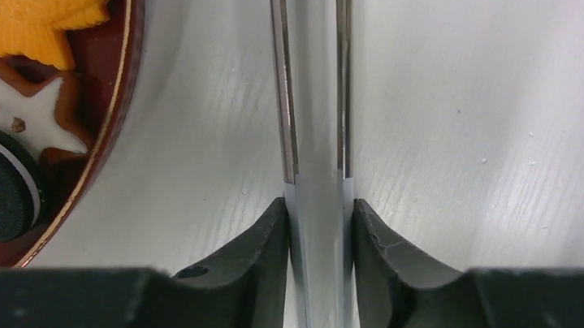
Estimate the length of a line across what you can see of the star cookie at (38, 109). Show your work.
True size ≈ 2.9 cm
Edges: (33, 157), (42, 82)
Apparent size = √((42 - 33)² + (157 - 82)²) = 76 px
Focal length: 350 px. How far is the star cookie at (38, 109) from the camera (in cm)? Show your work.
Distance = focal length · true size / apparent size = 350 · 2.9 / 76 = 13.4 cm
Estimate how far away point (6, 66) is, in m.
0.132
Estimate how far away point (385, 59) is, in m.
0.146
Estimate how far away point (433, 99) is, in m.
0.149
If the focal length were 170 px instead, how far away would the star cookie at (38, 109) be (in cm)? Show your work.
Distance = focal length · true size / apparent size = 170 · 2.9 / 76 = 6.5 cm
